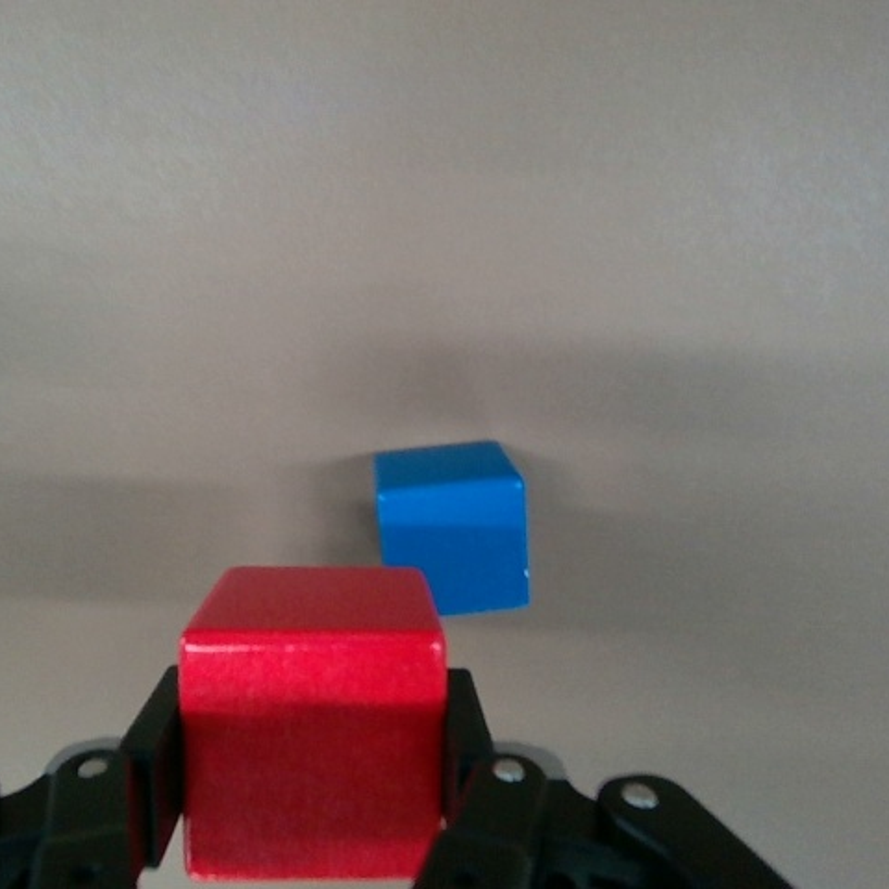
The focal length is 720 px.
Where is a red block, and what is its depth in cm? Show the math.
Location: (313, 743)
Edges: (182, 724), (443, 724)
Span in the image = 443 - 182 = 261 px
True span ≈ 4.9 cm
Depth = focal length * true span / span in the image = 720 * 4.9 / 261 = 13.5 cm
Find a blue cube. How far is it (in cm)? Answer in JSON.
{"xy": [454, 525], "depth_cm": 24.2}
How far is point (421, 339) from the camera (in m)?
0.271
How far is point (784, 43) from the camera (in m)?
0.246
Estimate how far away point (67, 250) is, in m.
0.260
